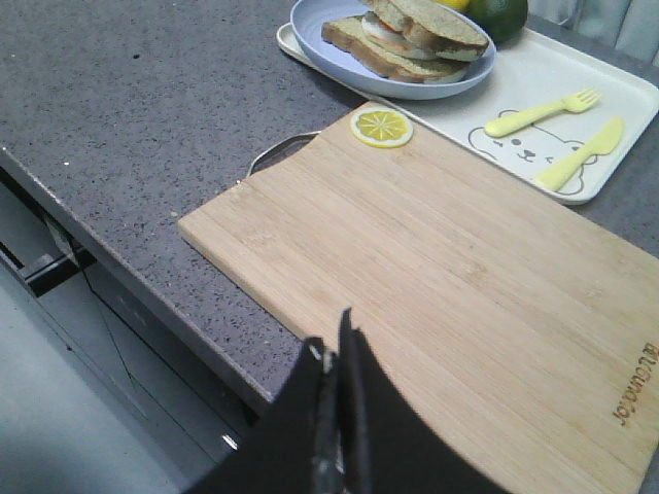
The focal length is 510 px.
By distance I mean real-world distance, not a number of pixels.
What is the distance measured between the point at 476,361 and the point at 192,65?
0.412 meters

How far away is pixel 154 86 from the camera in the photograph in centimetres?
50.6

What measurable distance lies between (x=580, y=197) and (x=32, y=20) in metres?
0.594

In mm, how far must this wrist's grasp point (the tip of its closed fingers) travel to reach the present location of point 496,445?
212

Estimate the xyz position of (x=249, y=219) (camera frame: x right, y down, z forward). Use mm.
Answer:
(-58, -12, 380)

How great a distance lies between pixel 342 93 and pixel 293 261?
24.5 cm

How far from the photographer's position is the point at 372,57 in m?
0.522

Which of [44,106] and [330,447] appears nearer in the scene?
[330,447]

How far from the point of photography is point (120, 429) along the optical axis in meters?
1.088

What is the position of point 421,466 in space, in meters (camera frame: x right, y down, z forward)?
(0.012, 0.030, 0.066)

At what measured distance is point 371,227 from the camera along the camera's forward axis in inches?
15.24

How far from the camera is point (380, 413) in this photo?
0.080 m

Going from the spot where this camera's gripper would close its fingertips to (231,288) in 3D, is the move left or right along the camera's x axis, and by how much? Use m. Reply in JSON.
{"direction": "left", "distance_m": 0.070}

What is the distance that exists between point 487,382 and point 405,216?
0.141 meters

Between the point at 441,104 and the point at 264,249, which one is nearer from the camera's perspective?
the point at 264,249

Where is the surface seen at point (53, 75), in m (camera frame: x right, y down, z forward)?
(-0.268, -0.156, 0.501)

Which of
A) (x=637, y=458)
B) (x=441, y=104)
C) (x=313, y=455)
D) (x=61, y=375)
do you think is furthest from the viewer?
(x=61, y=375)

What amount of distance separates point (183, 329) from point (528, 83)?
1.508ft

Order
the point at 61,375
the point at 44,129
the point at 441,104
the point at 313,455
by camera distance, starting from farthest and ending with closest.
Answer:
the point at 61,375 > the point at 441,104 > the point at 44,129 > the point at 313,455

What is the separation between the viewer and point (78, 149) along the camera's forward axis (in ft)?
1.429

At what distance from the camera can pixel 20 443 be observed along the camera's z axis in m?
1.055

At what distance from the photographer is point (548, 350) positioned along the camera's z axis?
1.084 ft

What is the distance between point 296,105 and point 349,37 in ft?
0.330

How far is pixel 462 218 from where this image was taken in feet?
1.321

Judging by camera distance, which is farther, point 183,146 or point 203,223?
point 183,146

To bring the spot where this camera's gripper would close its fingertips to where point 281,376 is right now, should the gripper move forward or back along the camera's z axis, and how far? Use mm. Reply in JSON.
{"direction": "forward", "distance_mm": 203}

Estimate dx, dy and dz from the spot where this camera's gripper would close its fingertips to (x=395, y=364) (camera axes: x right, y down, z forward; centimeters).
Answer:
(4.0, 4.8, 19.7)
